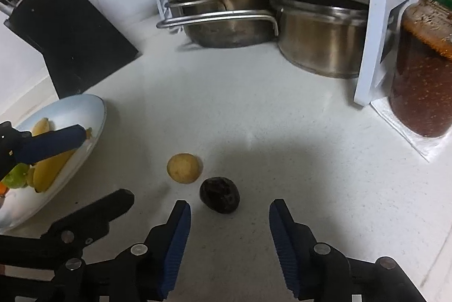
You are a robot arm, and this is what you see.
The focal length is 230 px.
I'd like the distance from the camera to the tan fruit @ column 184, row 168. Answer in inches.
Around 7 inches.
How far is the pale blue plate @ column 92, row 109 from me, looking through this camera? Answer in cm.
The pale blue plate @ column 92, row 109 sits about 26 centimeters away.
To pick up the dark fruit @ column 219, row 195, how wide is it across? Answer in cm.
I'd say 3 centimeters.
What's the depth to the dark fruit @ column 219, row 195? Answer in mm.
Around 157 millimeters.
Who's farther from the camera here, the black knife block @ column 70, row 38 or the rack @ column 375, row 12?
The more distant is the black knife block.
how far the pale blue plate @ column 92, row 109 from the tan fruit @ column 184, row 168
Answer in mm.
Just about 182 millimeters.
